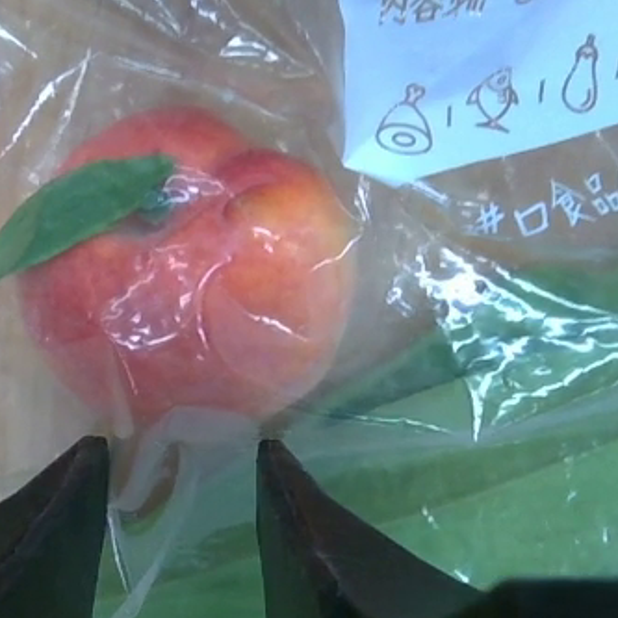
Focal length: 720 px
Suppose the image were accidentally flipped top-to-bottom. On which side of centre would the bag at (429, 205) then be, right or left?
Options: left | right
right
If a hand at the photo's centre retreats from the leaf at (91, 199), does it go right or left?
Options: left | right
right
Should the camera swing right or left to carry the leaf at (91, 199) away from the centre of the view?
Options: right | left
right
To move the bag at (429, 205) off the picture by the shortest route, should it be slid right or left?
Options: left | right
right
